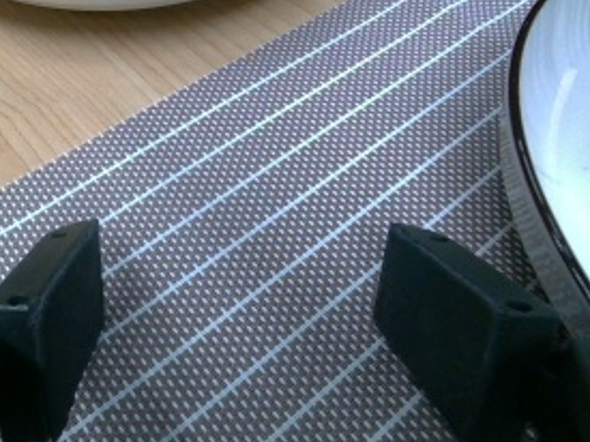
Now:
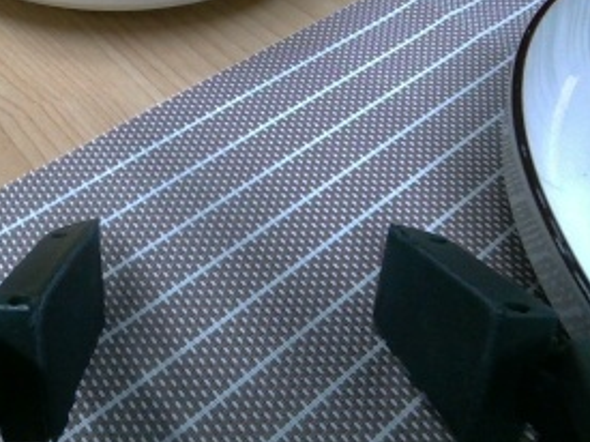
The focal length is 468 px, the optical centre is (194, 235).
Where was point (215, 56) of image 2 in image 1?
[211, 55]
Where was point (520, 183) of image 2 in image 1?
[517, 178]
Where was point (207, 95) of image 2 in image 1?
[202, 93]
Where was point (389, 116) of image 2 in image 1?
[387, 112]
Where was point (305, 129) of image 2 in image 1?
[303, 127]
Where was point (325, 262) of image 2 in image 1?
[322, 260]
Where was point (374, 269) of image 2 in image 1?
[372, 266]
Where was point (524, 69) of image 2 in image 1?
[521, 63]
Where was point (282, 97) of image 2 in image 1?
[279, 95]
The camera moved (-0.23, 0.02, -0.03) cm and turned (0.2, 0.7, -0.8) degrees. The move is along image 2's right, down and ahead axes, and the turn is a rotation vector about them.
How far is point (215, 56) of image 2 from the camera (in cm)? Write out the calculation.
In image 1: (211, 55)
Lens distortion: small
Without the rotation = (211, 55) rotated by (-0.2, -0.7, 0.8) degrees = (208, 57)
Shift in x = 208 − 215 = -7 px, too small to triangulate
Depth by eye ≈ 14.9 cm
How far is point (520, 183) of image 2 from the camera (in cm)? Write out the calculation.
In image 1: (517, 178)
Lens distortion: small
Without the rotation = (517, 178) rotated by (-0.2, -0.7, 0.8) degrees = (509, 185)
Shift in x = 509 − 520 = -11 px
Pixels from centre = 509 − 194 = 315 px
Depth = (focal length × move right − pixels from centre × move ahead) / shift = (468 × (-0.23) − 315 × (-0.03)) / (-11) = (-107.64 − (-9.45)) / (-11) = -98.19 / (-11) = 8.9 cm
